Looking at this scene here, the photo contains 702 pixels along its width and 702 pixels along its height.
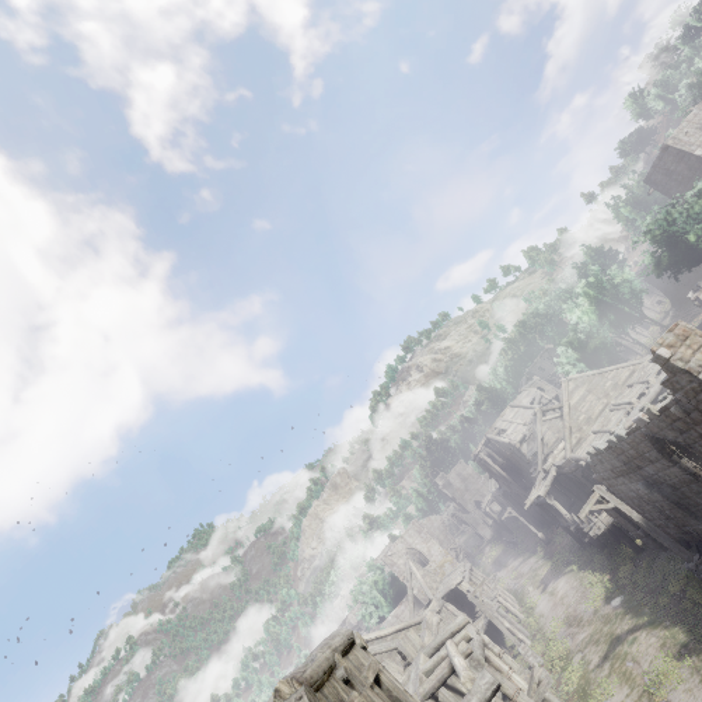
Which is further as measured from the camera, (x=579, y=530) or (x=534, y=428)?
(x=534, y=428)

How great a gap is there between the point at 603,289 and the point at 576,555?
22.3 m

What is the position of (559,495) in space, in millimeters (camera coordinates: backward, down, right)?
(-39862, 11953, 17434)

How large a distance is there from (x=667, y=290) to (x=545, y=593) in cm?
3024

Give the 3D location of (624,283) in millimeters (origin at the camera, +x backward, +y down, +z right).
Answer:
(-38840, -5822, 22798)

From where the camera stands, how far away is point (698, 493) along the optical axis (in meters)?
17.8

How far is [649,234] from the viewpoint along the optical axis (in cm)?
3167

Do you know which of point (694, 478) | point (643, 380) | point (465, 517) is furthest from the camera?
point (465, 517)

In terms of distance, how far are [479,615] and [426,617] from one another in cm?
1106

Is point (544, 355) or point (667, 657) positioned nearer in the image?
point (667, 657)

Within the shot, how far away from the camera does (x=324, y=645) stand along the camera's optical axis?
9.30 meters

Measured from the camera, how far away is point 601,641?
22.2 metres

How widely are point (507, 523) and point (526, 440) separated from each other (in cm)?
3677

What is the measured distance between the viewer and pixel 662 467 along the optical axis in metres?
18.0

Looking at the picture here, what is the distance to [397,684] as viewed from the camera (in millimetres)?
10640

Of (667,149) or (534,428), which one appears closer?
(667,149)

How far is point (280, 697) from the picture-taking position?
23.4 ft

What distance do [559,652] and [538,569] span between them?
20865 mm

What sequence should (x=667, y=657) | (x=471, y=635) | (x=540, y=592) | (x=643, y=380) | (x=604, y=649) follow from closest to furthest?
1. (x=667, y=657)
2. (x=471, y=635)
3. (x=604, y=649)
4. (x=643, y=380)
5. (x=540, y=592)

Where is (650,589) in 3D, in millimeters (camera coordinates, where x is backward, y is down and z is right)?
(-21979, 10661, 13482)

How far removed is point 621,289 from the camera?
138 ft

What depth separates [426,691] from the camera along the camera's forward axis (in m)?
16.3

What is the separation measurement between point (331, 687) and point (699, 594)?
55.0 feet
